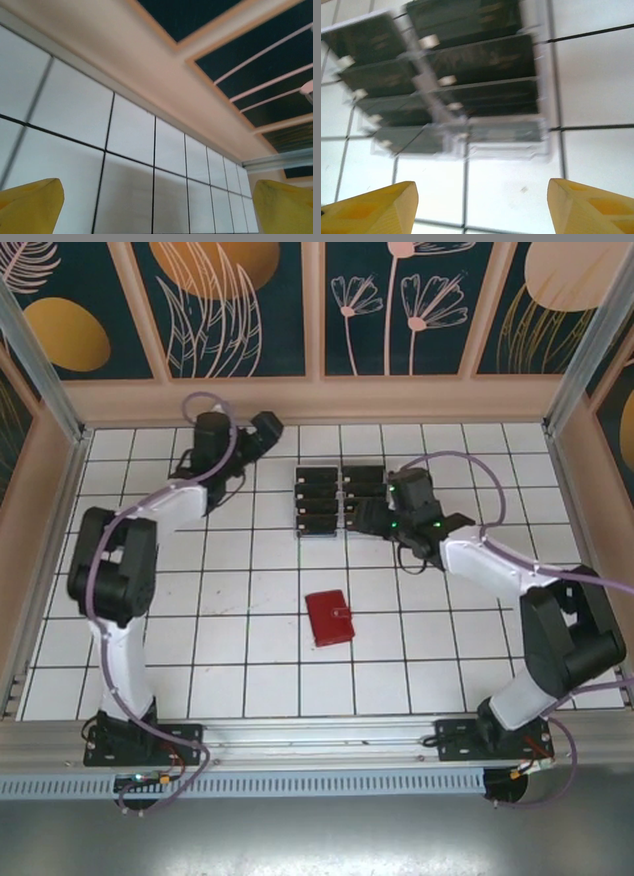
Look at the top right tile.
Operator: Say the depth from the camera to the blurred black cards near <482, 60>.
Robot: 14.3cm
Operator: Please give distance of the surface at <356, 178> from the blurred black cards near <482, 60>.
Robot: 24.8cm
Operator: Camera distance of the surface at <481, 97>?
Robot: 16.0cm
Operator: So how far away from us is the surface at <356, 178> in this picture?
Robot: 26.7cm
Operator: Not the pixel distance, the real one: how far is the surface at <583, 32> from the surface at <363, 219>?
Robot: 24.1cm
